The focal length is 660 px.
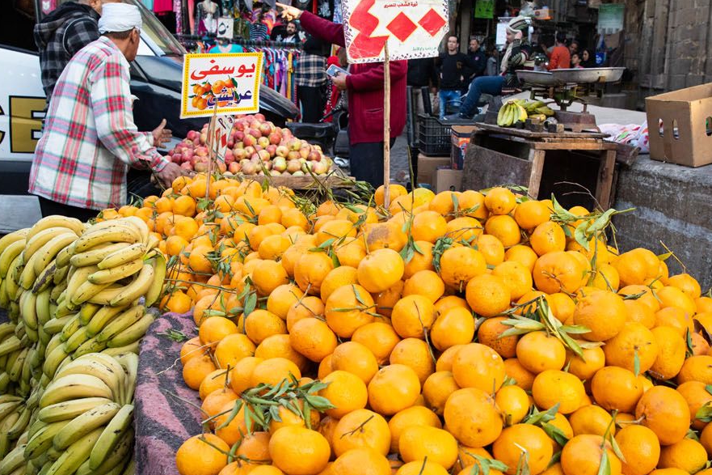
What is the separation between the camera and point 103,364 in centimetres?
237

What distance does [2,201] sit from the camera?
19.0ft

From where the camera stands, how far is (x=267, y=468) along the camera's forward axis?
1.48 meters

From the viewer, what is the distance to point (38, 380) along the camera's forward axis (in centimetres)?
296

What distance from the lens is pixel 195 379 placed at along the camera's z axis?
2043 mm

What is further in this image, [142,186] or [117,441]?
[142,186]

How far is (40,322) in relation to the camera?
110 inches

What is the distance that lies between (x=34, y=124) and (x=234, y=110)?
2485 mm

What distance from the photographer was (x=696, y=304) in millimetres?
2072

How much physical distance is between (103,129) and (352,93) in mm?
2281

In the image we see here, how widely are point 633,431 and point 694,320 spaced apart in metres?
0.63

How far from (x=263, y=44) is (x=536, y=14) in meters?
19.6

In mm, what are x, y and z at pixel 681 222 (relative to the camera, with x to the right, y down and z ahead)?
(2333, -105, 4552)

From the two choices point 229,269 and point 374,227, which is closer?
point 374,227

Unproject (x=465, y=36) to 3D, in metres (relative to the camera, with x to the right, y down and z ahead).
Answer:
(3.92, -7.09, 23.21)

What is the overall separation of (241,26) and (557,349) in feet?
33.1

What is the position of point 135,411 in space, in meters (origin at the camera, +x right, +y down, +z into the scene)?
(-0.65, 0.52, 1.98)

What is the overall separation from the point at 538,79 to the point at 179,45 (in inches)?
143

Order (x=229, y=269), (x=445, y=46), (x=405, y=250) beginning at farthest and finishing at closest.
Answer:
(x=445, y=46)
(x=229, y=269)
(x=405, y=250)

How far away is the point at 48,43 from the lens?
210 inches

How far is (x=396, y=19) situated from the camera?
3.02 m

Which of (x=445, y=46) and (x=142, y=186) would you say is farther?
(x=445, y=46)

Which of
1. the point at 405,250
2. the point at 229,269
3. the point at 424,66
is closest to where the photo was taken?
the point at 405,250
